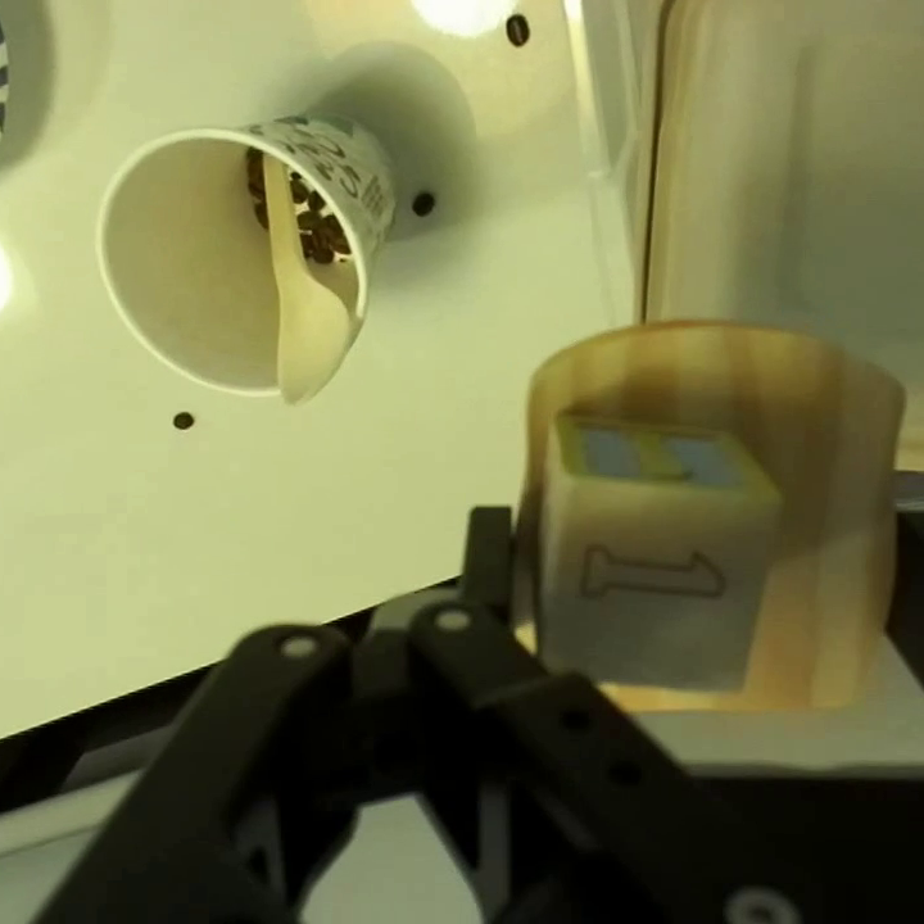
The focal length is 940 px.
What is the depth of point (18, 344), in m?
0.457
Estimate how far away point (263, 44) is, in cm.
37.4
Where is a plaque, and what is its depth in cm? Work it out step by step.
Pixel: (830, 551)
Edge pixels: (518, 508), (895, 531)
Apparent size = sqrt((895 - 518)**2 + (531 - 508)**2) = 378 px
Real size ~ 6.4 cm
Depth = focal length * real size / apparent size = 940 * 6.4 / 378 = 15.9 cm
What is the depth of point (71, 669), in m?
0.570
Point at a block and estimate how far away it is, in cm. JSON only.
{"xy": [652, 578], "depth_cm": 13.9}
